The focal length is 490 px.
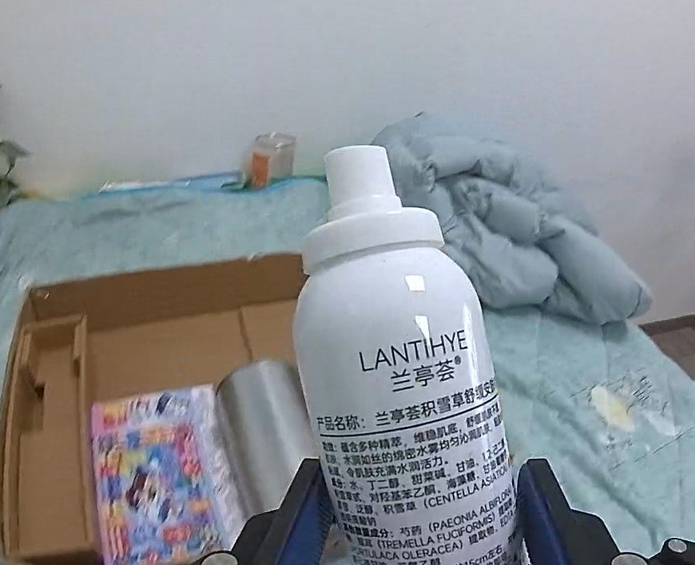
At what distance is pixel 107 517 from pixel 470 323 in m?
0.442

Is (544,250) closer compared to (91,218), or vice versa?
(544,250)

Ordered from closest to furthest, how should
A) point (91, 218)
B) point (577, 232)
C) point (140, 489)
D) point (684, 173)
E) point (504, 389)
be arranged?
point (140, 489), point (504, 389), point (577, 232), point (91, 218), point (684, 173)

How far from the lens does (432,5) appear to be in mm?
1112

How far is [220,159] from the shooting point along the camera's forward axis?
117.0cm

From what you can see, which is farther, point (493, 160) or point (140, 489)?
point (493, 160)

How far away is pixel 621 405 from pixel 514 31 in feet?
3.504

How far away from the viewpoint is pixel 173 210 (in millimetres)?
997

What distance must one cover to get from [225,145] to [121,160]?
0.259 metres

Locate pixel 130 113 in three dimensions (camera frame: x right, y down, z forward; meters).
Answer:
(-0.513, -0.400, 1.026)

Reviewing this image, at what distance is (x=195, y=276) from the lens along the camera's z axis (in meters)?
0.678

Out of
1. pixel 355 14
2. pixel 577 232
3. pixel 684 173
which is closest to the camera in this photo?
pixel 577 232

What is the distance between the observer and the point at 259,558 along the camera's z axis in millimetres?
81

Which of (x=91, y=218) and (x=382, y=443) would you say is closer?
(x=382, y=443)

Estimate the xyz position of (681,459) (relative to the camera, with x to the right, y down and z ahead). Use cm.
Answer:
(48.3, 25.3, 56.6)

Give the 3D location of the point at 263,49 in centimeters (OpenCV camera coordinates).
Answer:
(-21.2, -54.7, 105.7)

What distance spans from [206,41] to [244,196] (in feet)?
1.254

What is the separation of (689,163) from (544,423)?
1826 mm

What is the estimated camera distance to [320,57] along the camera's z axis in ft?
3.659

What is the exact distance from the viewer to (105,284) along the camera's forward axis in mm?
630

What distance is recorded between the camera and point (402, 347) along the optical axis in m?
0.095

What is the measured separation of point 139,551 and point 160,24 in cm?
102.0

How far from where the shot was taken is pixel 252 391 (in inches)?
19.06
